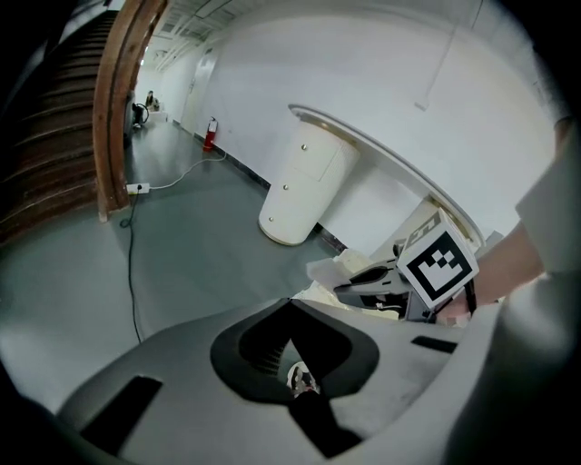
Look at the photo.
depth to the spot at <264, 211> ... 90.8 centimeters
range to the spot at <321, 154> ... 59.0 centimeters
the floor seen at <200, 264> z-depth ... 59.0 centimeters
